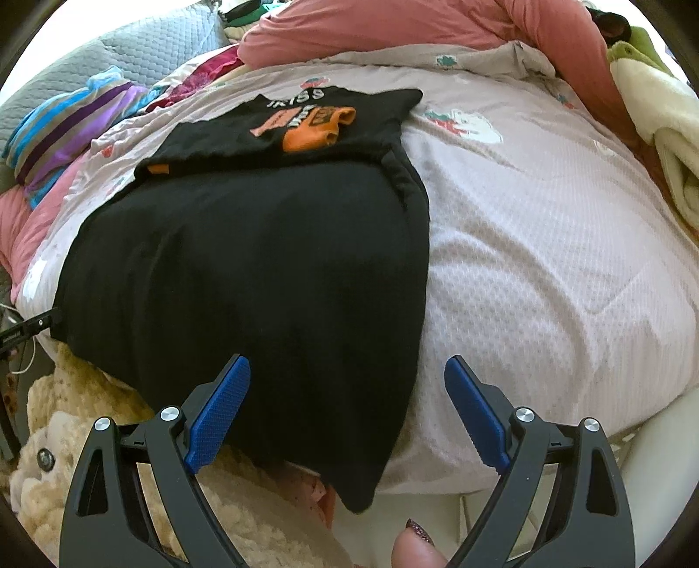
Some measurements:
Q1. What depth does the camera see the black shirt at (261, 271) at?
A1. Approximately 5.6 inches.

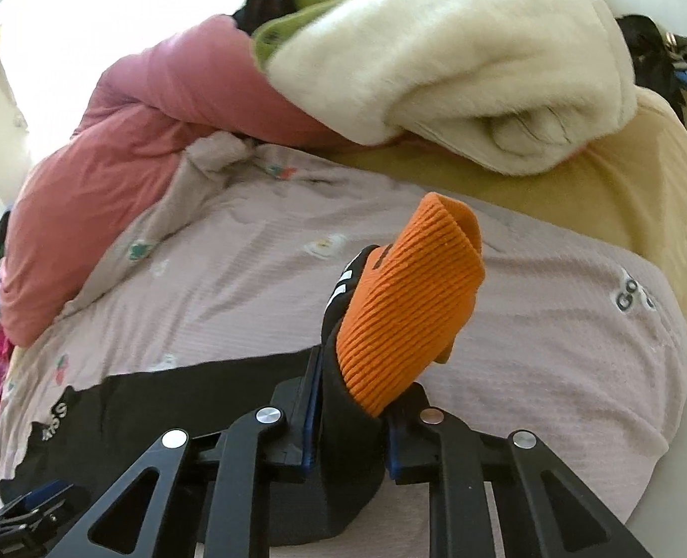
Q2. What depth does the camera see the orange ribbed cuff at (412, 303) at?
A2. Approximately 2.9 inches.

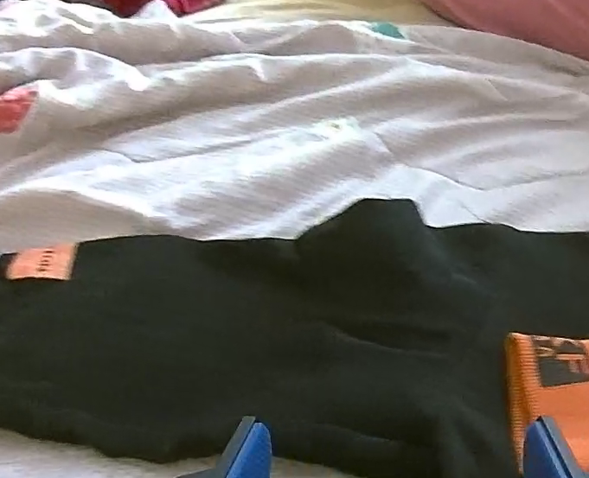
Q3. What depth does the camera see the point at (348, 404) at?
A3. Approximately 8.1 inches.

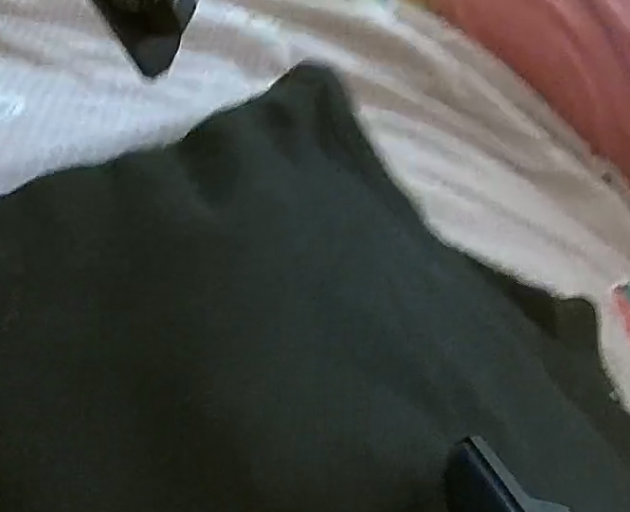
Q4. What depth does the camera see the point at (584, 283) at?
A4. Approximately 12.6 inches.

